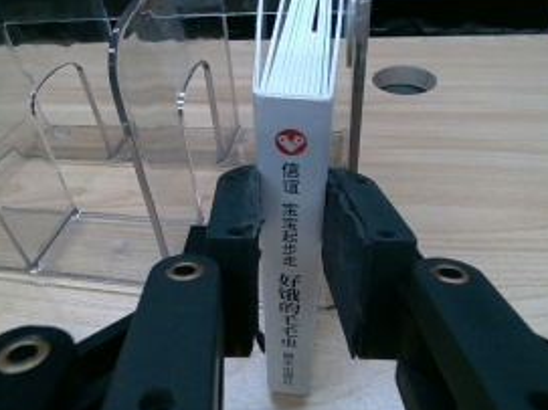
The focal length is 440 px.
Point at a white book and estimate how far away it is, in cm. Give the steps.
Position in the image: (296, 188)
Opposite edges: (258, 166), (326, 171)
Apparent size = sqrt((326 - 258)**2 + (171 - 166)**2) = 68 px
Actual size ~ 1.4 cm
Depth = focal length * actual size / apparent size = 440 * 1.4 / 68 = 9.1 cm
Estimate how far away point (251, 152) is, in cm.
29.5
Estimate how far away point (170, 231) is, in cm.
19.6
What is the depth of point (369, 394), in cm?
17.0
